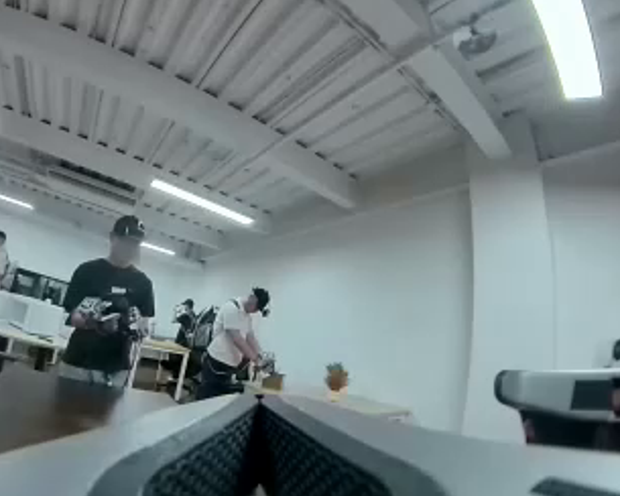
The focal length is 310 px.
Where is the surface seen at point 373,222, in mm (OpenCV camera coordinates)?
(648, -257, 3164)

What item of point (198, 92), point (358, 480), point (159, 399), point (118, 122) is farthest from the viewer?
point (118, 122)

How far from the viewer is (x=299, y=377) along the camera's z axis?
3314 millimetres

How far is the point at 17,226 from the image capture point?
3659 mm

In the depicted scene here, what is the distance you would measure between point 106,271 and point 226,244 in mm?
3899

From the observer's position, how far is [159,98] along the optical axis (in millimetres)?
2001

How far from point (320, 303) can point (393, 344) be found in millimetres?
986

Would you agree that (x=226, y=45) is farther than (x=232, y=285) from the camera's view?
No

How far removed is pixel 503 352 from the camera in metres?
1.823

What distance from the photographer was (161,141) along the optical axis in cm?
293.3

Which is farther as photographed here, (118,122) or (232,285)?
(232,285)

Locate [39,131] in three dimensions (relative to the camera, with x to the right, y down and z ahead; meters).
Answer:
(-3.067, -1.376, 2.556)

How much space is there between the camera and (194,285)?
535.5 cm

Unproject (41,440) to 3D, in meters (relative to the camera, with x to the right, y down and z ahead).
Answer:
(-0.665, 0.515, 0.529)

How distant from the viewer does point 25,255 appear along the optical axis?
12.216 ft

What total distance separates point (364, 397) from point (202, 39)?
3208 mm

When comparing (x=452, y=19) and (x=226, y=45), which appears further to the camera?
(x=226, y=45)

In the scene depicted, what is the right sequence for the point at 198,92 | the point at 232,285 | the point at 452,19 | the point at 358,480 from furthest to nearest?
the point at 232,285 > the point at 198,92 > the point at 452,19 > the point at 358,480

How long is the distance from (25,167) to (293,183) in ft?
12.560

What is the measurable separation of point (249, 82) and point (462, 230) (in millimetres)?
2087

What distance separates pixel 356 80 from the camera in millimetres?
2091

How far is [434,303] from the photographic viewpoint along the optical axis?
2.520 m

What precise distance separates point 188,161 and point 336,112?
1898 mm
